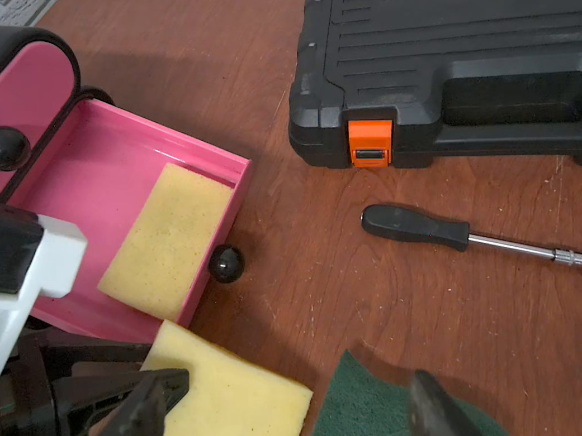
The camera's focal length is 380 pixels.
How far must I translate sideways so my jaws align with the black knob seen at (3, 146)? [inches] Left 8.0 in.
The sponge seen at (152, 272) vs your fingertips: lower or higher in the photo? Higher.
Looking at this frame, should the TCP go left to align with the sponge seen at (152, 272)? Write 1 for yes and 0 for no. 1
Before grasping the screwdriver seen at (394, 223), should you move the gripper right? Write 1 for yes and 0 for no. 1
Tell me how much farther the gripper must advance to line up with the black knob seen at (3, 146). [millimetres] 183 mm.
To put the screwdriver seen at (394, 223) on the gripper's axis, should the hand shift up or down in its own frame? Down.
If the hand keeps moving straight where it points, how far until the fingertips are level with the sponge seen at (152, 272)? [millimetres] 186 mm.
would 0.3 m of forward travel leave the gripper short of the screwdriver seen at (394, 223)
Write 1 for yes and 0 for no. 0
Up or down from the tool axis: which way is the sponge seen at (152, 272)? Down.
